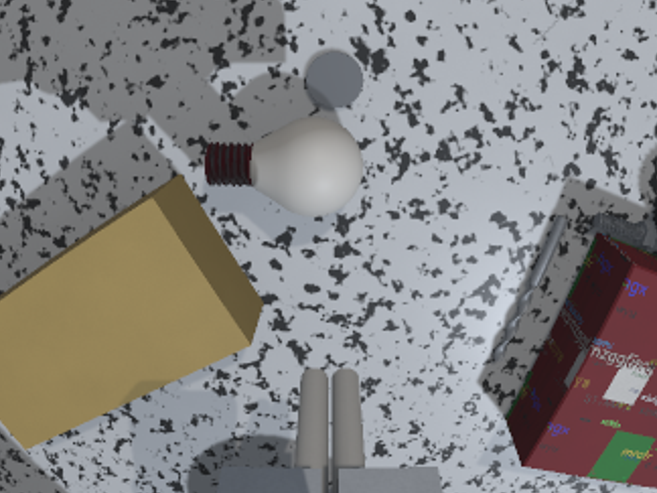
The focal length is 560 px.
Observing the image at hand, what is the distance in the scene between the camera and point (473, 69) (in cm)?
17.0

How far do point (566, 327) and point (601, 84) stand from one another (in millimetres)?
87

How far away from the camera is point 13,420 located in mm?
191

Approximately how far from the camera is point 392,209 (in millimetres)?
188

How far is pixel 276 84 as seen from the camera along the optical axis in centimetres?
17.4

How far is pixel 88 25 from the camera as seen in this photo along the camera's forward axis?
0.17m

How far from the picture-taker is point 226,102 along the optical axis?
0.18 metres

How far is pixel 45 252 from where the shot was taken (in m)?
0.20

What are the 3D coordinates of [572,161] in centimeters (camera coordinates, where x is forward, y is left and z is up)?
(17.9, -8.4, 3.1)

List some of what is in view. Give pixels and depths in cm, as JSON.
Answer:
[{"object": "box", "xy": [645, 372], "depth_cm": 17.2}, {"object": "block", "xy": [110, 319], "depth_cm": 17.2}, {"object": "coin", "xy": [335, 80], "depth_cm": 17.1}, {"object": "bolt", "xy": [629, 230], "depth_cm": 17.9}, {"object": "bulb", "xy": [293, 165], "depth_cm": 15.4}]

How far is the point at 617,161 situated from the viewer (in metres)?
0.18

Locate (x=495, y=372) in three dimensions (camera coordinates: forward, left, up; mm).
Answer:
(209, -66, -49)
